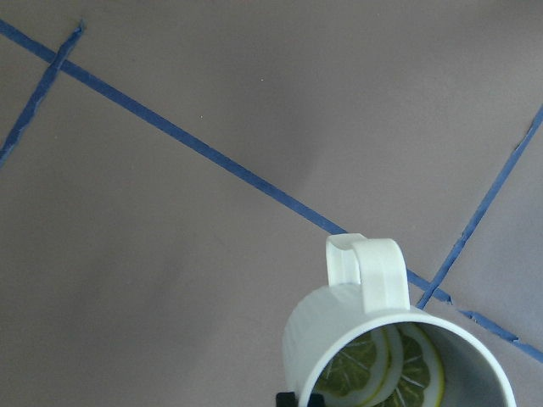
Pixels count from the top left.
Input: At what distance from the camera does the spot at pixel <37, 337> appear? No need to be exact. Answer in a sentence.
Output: The spot at pixel <37, 337> is at a depth of 349 mm.
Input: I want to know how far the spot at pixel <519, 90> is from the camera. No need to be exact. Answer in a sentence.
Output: The estimated depth of the spot at pixel <519, 90> from the camera is 381 mm.
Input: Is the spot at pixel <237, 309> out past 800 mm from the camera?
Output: No
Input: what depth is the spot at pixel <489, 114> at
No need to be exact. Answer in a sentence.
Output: The range from the camera to the spot at pixel <489, 114> is 381 mm.
